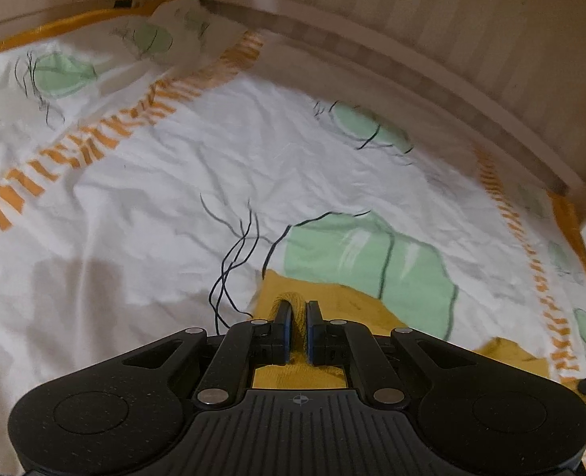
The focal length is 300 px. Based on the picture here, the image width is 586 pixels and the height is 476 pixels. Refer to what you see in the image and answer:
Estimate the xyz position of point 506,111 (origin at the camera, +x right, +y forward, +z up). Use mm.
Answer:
(756, 789, 453)

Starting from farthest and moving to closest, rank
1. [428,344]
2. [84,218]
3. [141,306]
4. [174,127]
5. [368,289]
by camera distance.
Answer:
[174,127]
[368,289]
[84,218]
[141,306]
[428,344]

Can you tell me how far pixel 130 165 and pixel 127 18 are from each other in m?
0.534

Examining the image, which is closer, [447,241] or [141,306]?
[141,306]

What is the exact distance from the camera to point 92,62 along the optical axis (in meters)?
0.404

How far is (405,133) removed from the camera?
73.7cm

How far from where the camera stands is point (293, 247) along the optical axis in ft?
1.069

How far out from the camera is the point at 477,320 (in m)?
0.322

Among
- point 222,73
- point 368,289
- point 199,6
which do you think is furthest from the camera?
point 199,6

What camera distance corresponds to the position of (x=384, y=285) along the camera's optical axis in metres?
0.332

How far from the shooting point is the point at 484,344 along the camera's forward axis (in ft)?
0.983

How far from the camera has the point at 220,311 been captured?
0.776 feet

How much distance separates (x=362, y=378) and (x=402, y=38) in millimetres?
1081

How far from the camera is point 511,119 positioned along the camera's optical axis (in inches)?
31.32

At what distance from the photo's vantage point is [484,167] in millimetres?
772

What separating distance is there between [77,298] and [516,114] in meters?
1.286

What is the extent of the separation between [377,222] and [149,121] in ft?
1.246

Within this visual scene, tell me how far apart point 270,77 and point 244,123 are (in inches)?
13.20

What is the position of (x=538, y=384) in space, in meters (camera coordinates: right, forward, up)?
(0.064, 0.051, -0.038)

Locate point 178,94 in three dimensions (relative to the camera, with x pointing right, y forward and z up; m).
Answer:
(-0.216, 0.488, 0.271)

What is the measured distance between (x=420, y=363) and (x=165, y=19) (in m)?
0.886

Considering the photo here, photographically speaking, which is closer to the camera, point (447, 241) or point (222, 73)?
point (447, 241)

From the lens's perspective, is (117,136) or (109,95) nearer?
(117,136)
